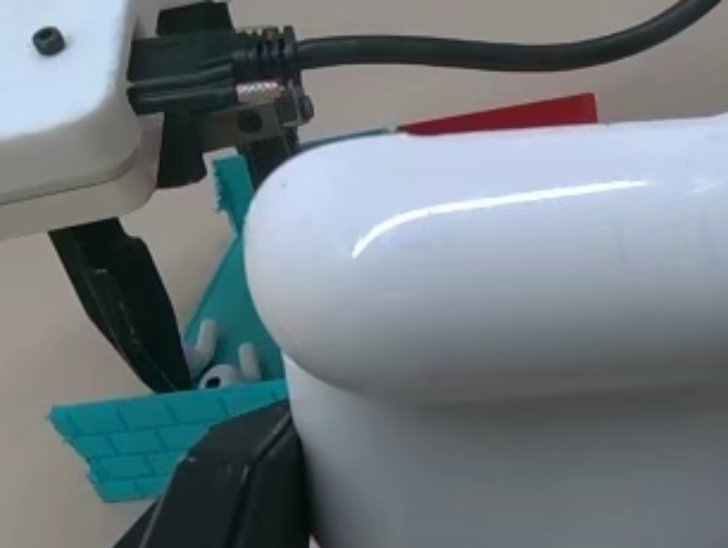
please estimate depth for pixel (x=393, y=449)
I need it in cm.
8.2 centimeters.

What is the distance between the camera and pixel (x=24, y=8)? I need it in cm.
19.0 centimeters.

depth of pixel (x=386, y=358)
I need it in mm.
71 millimeters.

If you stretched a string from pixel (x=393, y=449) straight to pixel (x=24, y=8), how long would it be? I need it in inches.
5.6 inches.

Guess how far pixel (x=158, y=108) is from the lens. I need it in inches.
7.0 inches.

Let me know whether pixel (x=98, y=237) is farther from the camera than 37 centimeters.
No.

